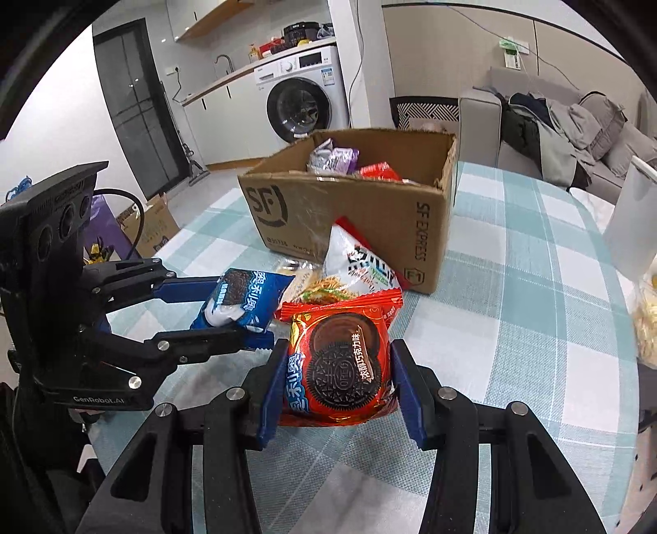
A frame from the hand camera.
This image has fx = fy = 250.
In this image, the depth of pixel (346, 479) is roughly 13.7 cm.
Between pixel (476, 317) and pixel (200, 112), the nearer to the camera turns out to be pixel (476, 317).
The distance of pixel (295, 262) from pixel (521, 125) is about 125.6 cm.
In this image, the depth of pixel (295, 262) is roughly 29.5 cm.
The z-distance from the camera to pixel (226, 183) is 219.1 cm.
